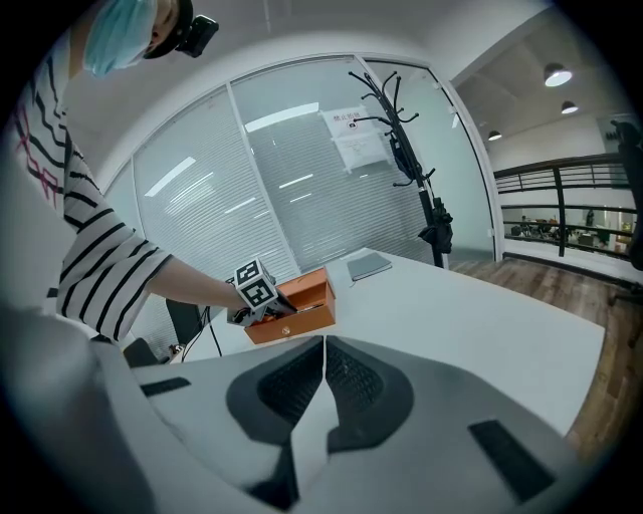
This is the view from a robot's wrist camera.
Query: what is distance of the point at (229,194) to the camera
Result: 83 cm.
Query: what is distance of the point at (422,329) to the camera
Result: 22 cm.
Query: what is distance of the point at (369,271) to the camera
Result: 52 cm.
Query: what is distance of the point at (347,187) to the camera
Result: 90 cm.
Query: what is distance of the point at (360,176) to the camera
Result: 90 cm.
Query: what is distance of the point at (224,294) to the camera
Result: 27 cm.
